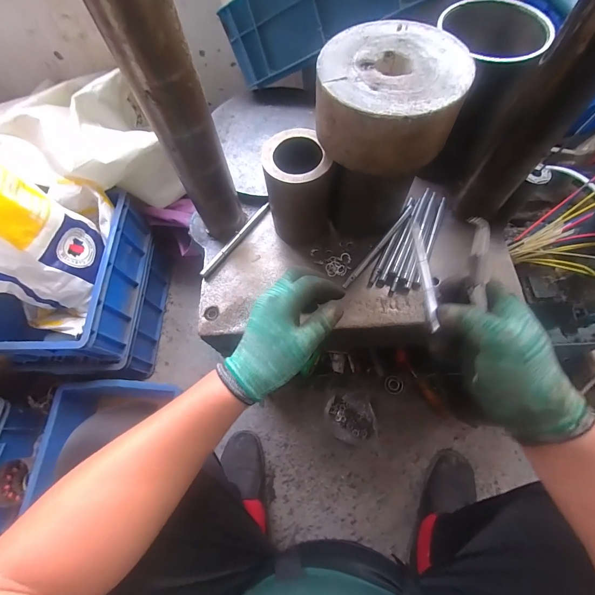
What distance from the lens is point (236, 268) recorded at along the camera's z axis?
1.526 ft

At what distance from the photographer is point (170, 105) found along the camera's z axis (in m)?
0.29

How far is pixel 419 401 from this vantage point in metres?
0.78

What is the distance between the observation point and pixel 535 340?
0.776 ft

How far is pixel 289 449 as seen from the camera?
0.76 meters

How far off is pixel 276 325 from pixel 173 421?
0.14 metres

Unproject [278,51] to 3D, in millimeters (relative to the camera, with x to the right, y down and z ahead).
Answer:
(-33, -418, 514)

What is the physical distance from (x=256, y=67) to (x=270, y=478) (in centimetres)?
87.1

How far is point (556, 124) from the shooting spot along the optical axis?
32.7 centimetres

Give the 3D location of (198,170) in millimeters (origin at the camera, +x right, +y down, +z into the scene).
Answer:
(-118, -151, 361)

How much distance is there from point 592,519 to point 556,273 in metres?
0.41

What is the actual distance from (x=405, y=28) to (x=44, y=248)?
698 mm

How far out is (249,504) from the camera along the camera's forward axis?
0.65 metres

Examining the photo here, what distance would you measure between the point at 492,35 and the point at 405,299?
0.36 meters

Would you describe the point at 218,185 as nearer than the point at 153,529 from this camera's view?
No

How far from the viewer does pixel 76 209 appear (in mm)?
711

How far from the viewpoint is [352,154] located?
1.030ft

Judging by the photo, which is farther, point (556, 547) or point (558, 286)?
point (558, 286)

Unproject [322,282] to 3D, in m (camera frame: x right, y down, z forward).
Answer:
(0.027, -0.017, 0.330)

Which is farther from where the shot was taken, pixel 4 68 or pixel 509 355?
pixel 4 68

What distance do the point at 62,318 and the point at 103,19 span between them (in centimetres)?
70.4

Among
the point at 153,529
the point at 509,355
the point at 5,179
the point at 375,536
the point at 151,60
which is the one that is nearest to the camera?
the point at 509,355

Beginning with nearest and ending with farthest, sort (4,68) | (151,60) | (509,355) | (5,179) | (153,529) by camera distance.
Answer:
(509,355)
(151,60)
(153,529)
(5,179)
(4,68)
